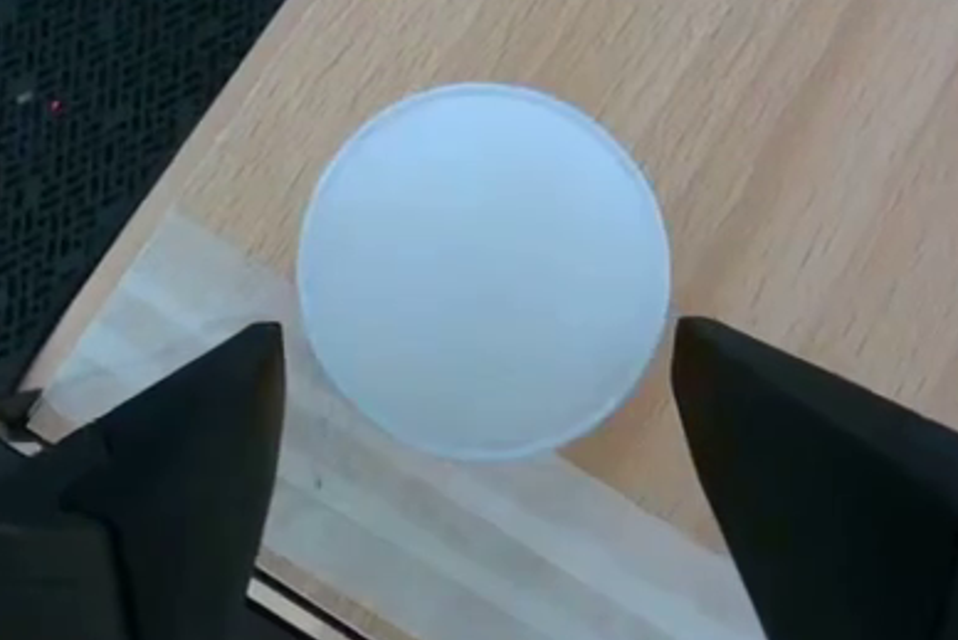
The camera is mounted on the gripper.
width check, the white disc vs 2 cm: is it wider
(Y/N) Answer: Y
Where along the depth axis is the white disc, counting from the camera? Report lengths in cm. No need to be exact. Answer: 9 cm
